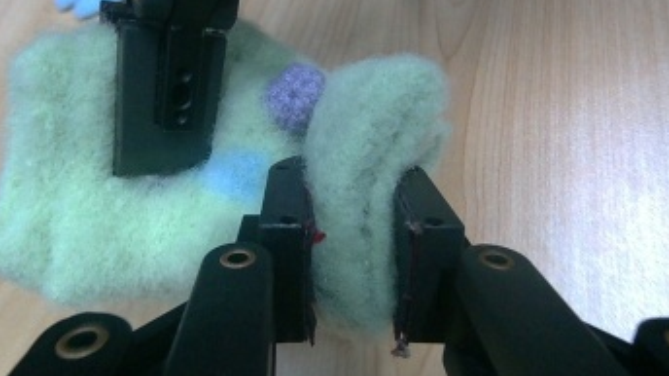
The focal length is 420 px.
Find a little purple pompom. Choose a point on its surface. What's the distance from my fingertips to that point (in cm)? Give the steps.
Where the fingertips would meet: pixel (339, 207), depth: about 11.4 cm
Little purple pompom: pixel (296, 96), depth: about 9.1 cm
Ahead = object depth - fingertip depth = 9.1 - 11.4 = -2.3 cm
Right of the fingertips: about -1.1 cm
Down from the fingertips: about -2.5 cm
Distance = sqrt(ahead^2 + right^2 + down^2) = sqrt((-2.3)^2 + (-1.1)^2 + (-2.5)^2) = 3.6 cm
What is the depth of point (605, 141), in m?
0.145
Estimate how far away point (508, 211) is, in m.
0.145
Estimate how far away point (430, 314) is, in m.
0.078
